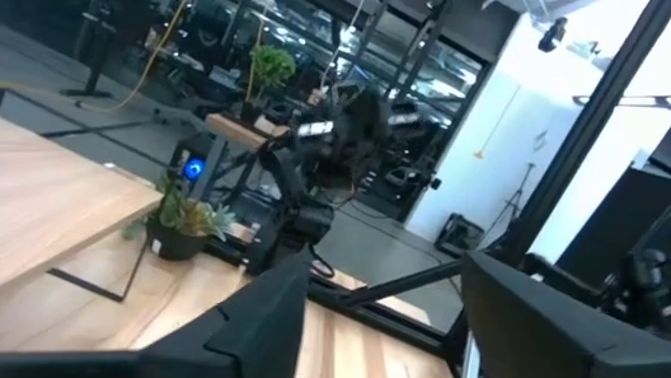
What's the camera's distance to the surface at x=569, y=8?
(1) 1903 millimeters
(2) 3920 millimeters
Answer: 2
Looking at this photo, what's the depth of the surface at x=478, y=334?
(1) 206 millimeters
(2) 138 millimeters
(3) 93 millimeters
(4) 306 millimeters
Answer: 3
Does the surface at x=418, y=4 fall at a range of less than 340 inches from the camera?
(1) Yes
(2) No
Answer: 1
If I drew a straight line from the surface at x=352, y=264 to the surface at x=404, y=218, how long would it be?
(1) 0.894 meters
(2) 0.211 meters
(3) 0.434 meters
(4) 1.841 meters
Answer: 4
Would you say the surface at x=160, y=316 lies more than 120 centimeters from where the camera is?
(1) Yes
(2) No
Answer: 2
